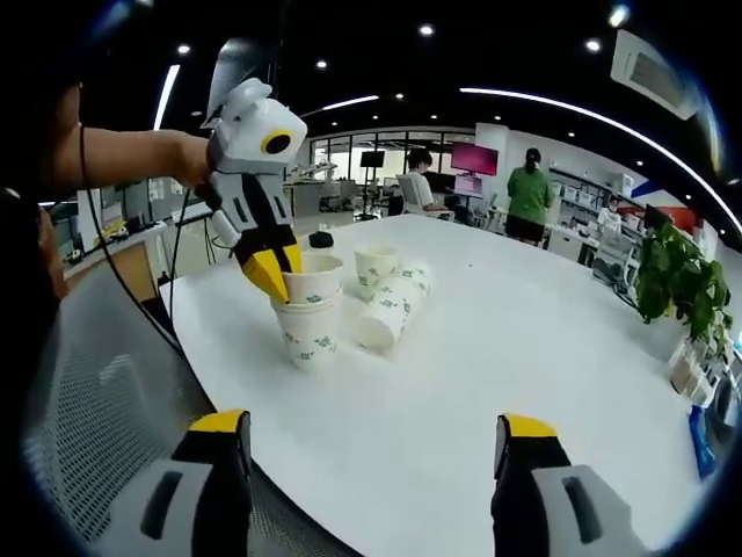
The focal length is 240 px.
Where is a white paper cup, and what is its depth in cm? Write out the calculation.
Pixel: (315, 284)
Endpoints: (284, 277), (341, 277)
Apparent size = 341 - 284 = 57 px
Physical size ~ 5.1 cm
Distance from the camera = focal length * physical size / apparent size = 240 * 5.1 / 57 = 21.5 cm
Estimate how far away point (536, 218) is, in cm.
188.0
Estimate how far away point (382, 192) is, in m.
4.845
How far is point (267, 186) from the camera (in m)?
0.207
